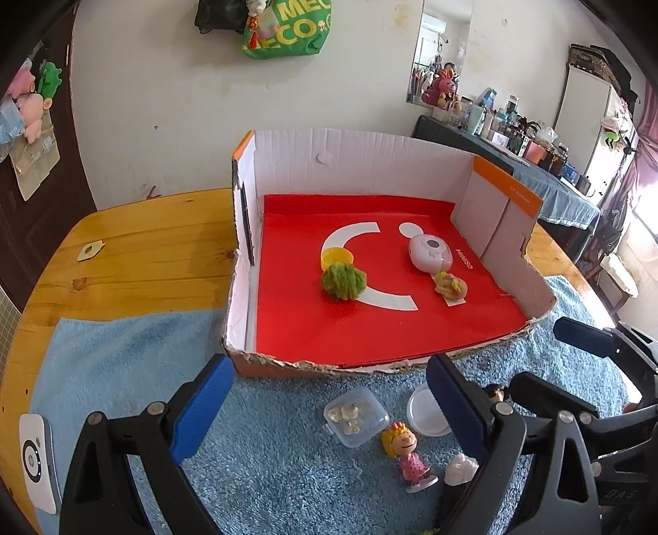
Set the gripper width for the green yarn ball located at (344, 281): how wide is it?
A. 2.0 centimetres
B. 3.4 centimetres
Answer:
B.
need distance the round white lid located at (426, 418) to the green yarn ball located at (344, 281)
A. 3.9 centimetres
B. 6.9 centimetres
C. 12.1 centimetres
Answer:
C.
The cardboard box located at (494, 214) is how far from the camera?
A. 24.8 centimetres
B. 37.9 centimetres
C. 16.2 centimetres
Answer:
A.
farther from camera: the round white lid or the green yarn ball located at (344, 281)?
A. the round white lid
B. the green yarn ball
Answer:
B.
